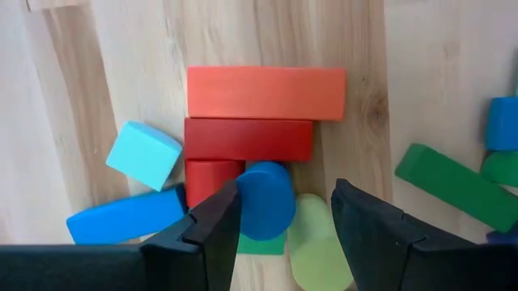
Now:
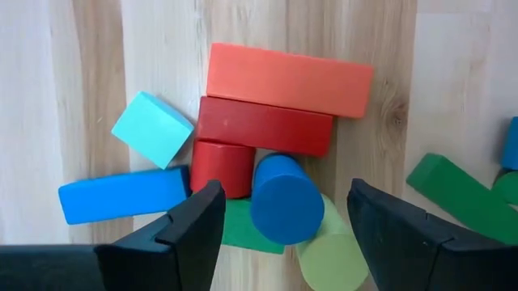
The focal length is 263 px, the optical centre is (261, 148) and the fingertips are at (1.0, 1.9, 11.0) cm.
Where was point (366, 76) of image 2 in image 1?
[340, 79]
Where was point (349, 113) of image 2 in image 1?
[328, 116]
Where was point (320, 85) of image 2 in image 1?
[297, 93]
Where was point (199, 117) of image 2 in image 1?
[185, 139]
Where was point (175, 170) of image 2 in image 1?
[170, 191]
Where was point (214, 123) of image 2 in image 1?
[200, 142]
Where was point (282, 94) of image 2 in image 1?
[261, 107]
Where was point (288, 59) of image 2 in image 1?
[263, 72]
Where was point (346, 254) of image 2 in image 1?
[333, 254]
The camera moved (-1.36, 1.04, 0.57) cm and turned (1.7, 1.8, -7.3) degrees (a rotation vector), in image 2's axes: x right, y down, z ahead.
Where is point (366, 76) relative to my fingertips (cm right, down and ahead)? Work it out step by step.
In image 1: (340, 79)
Lens distortion: small
Corrected for the turn = (340, 79) rotated by (-1.7, -1.8, 7.3) degrees = (338, 98)
Shift in x = 338 − 366 = -28 px
Pixels from centre = 338 − 261 = 77 px
Depth = (focal length × move right − pixels from centre × move ahead) / shift = (263 × (-1.36) − 77 × 0.57) / (-28) = (-357.68 − 43.89) / (-28) = -401.57 / (-28) = 14.3 cm
Right of the camera = (x − centre x) × depth / focal length = (366 − 261) × 14.3 / 263 = 5.7 cm
Down from the camera = (y − centre y) × depth / focal length = (76 − 148) × 14.3 / 263 = -3.9 cm
From the fingertips = (right, down, depth) − fingertips = (5.7, -3.9, 14.3) − (1.0, 1.9, 11.0) = (4.7, -5.8, 3.3) cm
Between the fingers? no
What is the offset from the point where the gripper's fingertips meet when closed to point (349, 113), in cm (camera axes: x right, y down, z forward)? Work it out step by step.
In image 1: (328, 116)
Lens distortion: small
Corrected for the turn = (328, 116) rotated by (-1.7, -1.8, 7.3) degrees = (322, 132)
Shift in x = 322 − 349 = -27 px
Pixels from centre = 322 − 261 = 61 px
Depth = (focal length × move right − pixels from centre × move ahead) / shift = (263 × (-1.36) − 61 × 0.57) / (-27) = (-357.68 − 34.77) / (-27) = -392.45 / (-27) = 14.5 cm
Right of the camera = (x − centre x) × depth / focal length = (349 − 261) × 14.5 / 263 = 4.9 cm
Down from the camera = (y − centre y) × depth / focal length = (113 − 148) × 14.5 / 263 = -1.9 cm
From the fingertips = (right, down, depth) − fingertips = (4.9, -1.9, 14.5) − (1.0, 1.9, 11.0) = (3.9, -3.8, 3.5) cm
Between the fingers? no
